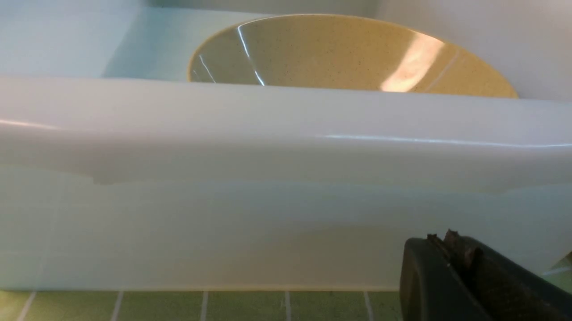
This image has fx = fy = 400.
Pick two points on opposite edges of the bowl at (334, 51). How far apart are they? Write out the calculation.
Physical size ≈ 22.3 cm
Edge pixels: (200, 45), (481, 59)
Apparent size = √((481 - 200)² + (59 - 45)²) = 281 px
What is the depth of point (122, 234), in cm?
18.0
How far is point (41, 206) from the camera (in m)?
0.162
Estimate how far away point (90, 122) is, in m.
0.135
